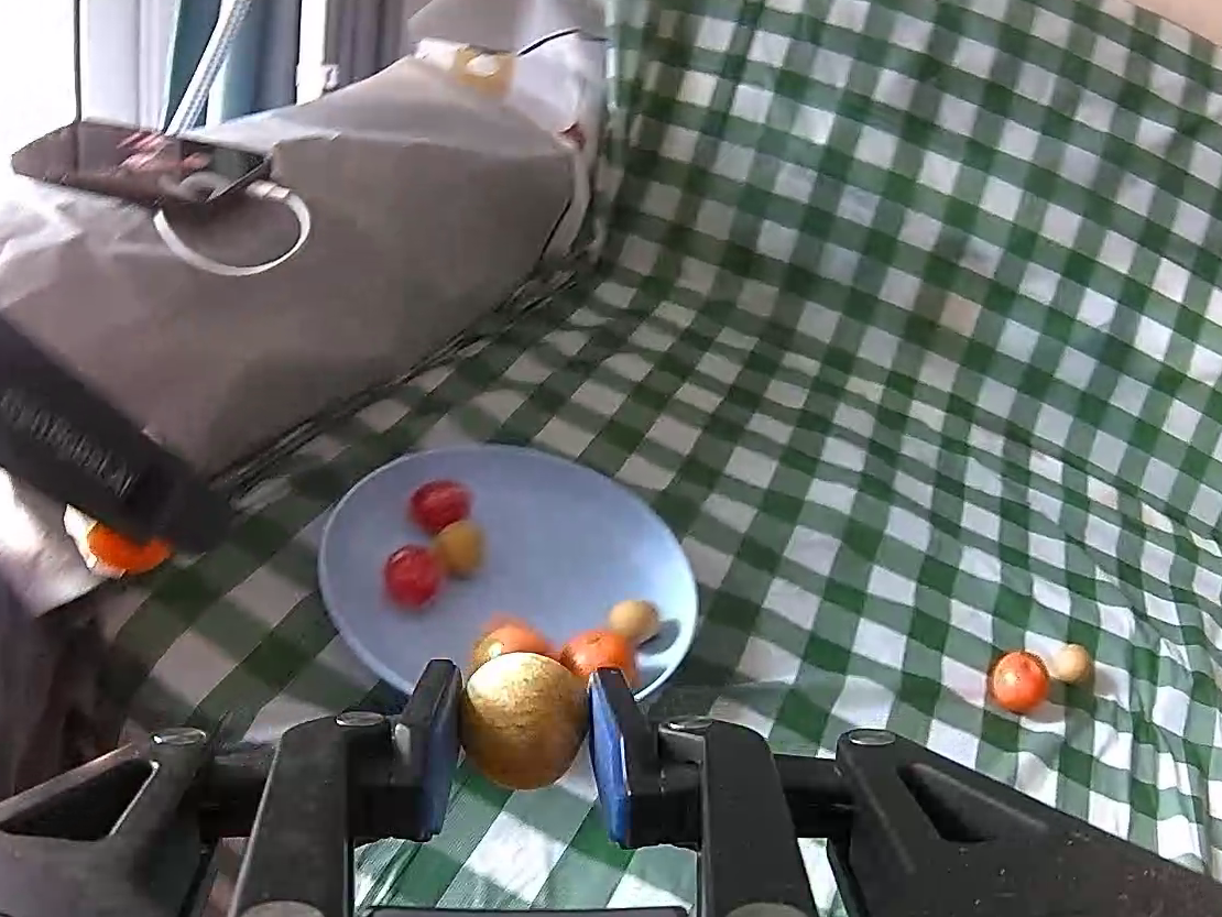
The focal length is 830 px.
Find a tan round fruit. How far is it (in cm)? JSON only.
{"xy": [521, 700], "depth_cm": 12.6}
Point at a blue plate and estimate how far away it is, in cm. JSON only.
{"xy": [576, 542], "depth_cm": 46.9}
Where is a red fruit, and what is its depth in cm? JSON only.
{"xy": [440, 502], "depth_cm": 45.3}
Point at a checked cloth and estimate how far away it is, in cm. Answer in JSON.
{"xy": [985, 318], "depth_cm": 64.6}
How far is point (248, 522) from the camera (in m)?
0.44
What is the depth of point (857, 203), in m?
0.66
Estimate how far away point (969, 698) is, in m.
0.43
